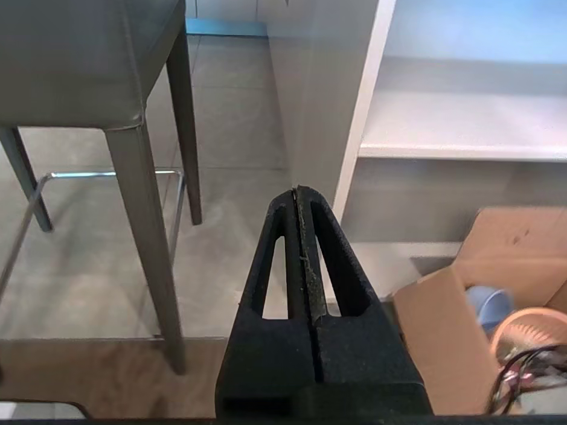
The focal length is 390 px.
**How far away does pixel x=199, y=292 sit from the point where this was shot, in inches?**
about 37.0in

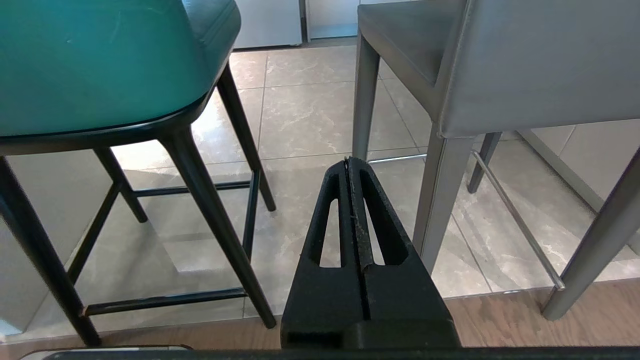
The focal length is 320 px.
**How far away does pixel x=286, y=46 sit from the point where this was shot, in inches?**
about 85.3in

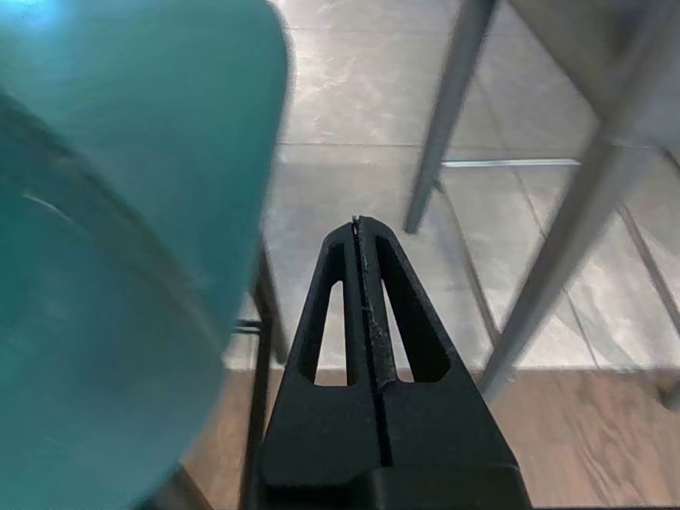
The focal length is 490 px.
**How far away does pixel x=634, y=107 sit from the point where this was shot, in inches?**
about 16.1in

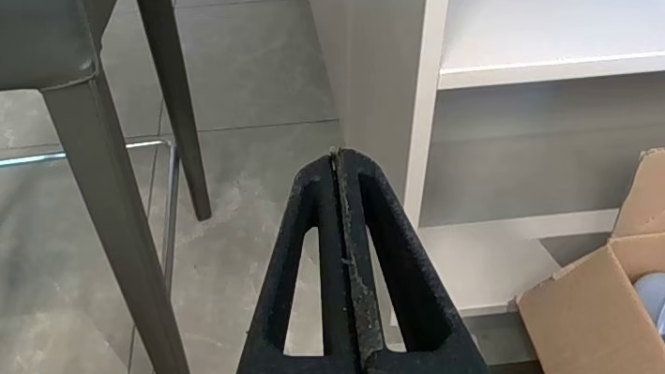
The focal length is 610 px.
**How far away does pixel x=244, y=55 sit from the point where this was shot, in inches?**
about 61.5in

